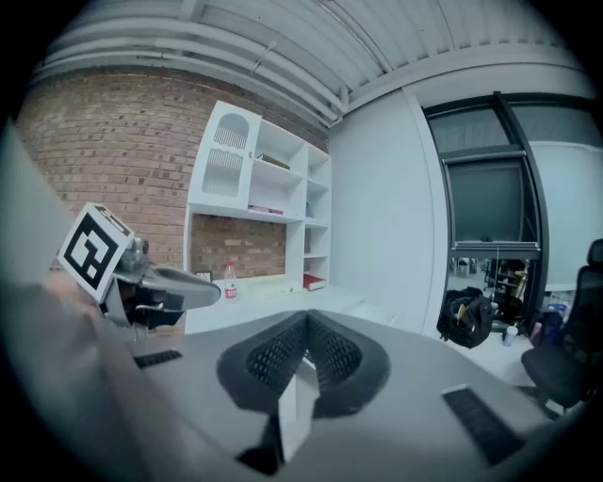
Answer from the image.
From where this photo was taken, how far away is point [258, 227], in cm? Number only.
111.1
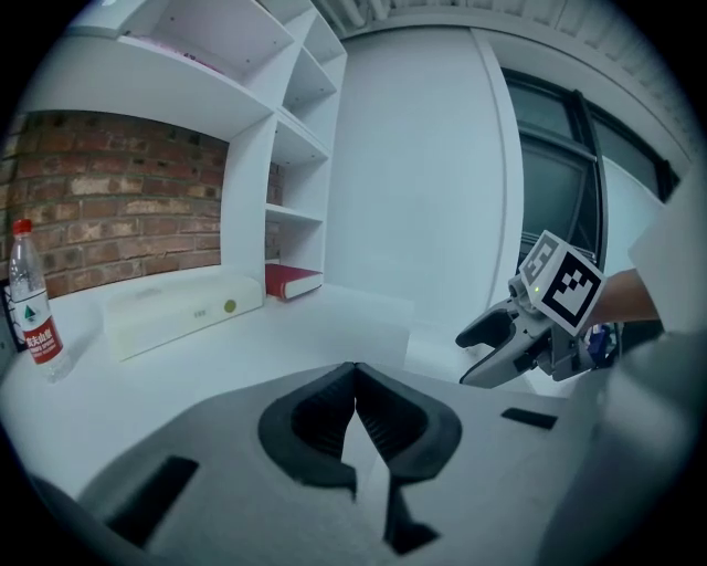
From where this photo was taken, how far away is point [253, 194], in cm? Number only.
35.5
